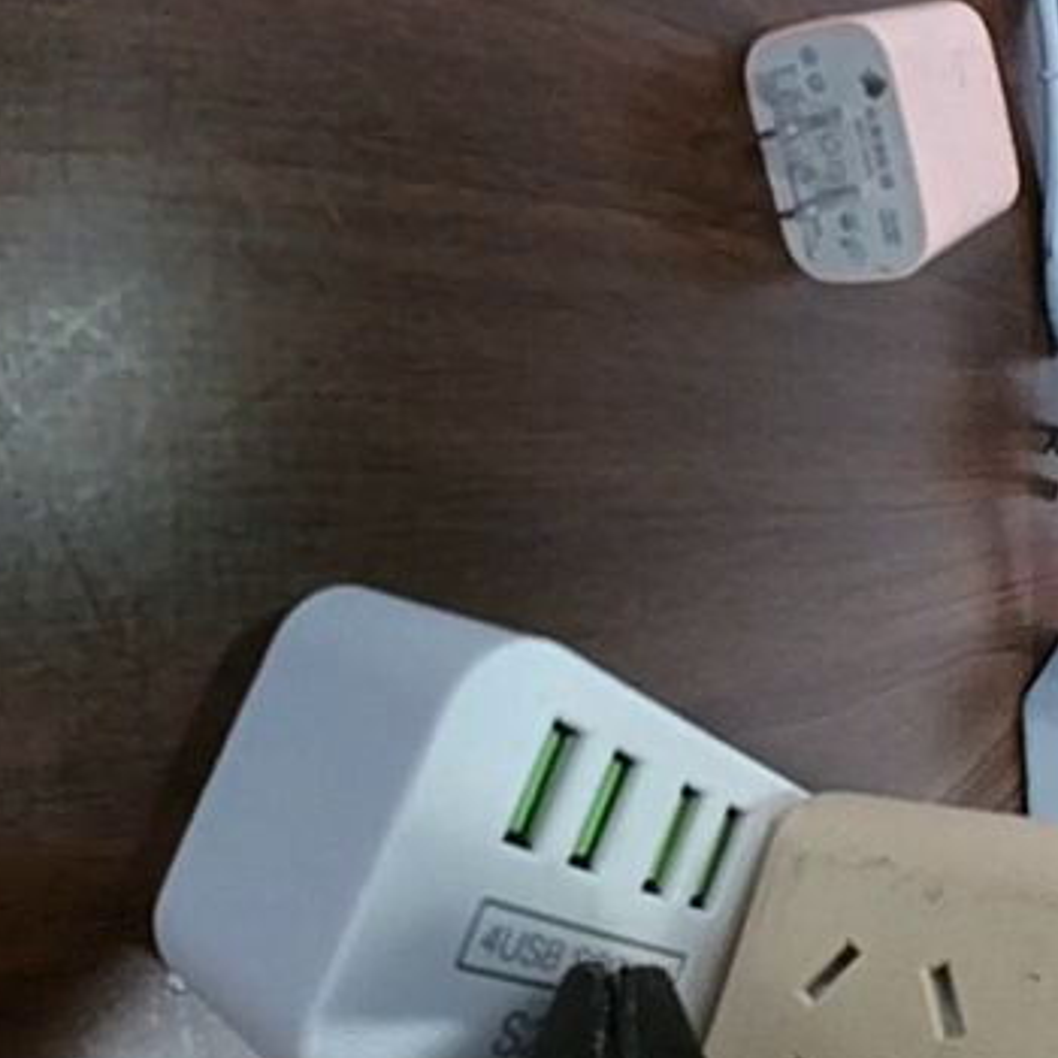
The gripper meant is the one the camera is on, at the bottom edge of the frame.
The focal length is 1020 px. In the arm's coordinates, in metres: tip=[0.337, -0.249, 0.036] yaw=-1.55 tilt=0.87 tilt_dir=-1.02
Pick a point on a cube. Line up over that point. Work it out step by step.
Cube: pixel (1005, 996)
Where the gripper would land: (418, 901)
Gap right in the image ≈ 0.022 m
Gap up in the image ≈ 0.003 m
Image right, in the arm's axes = (cos(yaw), sin(yaw)) = (cos(-1.55), sin(-1.55)) = (0.021, -1.000)
Image up, in the arm's axes = (-sin(yaw), cos(yaw)) = (1.000, 0.021)
Move = gap right × image right + gap up × image up = 0.022 × (0.021, -1.000) + 0.003 × (1.000, 0.021) = (0.003, -0.022) m
New position = tip + move = (0.337, -0.249) + (0.003, -0.022) = (0.340, -0.271) m
Length of the move = √(0.003² + (-0.022)²) = 0.022 m
Lined up to begin with (within 0.02 m)? 0.022 ≥ 0.02, so no
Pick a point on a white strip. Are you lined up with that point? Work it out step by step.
White strip: pixel (406, 829)
Where the gripper would land: (418, 901)
Gap right in the image ≈ -0.021 m
Gap up in the image ≈ 0.024 m
Image right, in the arm's axes = (cos(yaw), sin(yaw)) = (cos(-1.55), sin(-1.55)) = (0.021, -1.000)
Image up, in the arm's axes = (-sin(yaw), cos(yaw)) = (1.000, 0.021)
Move = gap right × image right + gap up × image up = -0.021 × (0.021, -1.000) + 0.024 × (1.000, 0.021) = (0.024, 0.022) m
New position = tip + move = (0.337, -0.249) + (0.024, 0.022) = (0.361, -0.227) m
Length of the move = √(0.024² + 0.022²) = 0.033 m
Lined up (within 0.02 m)? 0.033 ≥ 0.02, so no
